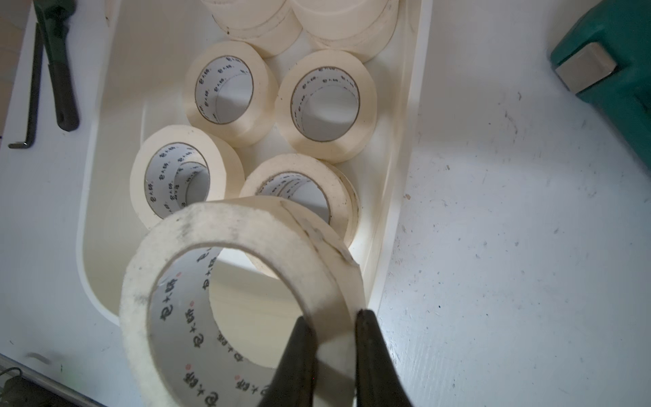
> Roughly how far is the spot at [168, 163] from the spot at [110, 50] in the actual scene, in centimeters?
Roughly 12.7 cm in a straight line.
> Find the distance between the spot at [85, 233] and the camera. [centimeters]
Looks like 25.6 cm.
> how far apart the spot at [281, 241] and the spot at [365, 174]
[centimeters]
The distance is about 21.3 cm.
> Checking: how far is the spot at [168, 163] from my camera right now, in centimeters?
About 26.8 cm from the camera.
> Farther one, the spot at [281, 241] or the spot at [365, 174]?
The farther one is the spot at [365, 174].
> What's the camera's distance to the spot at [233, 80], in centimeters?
31.7 cm.
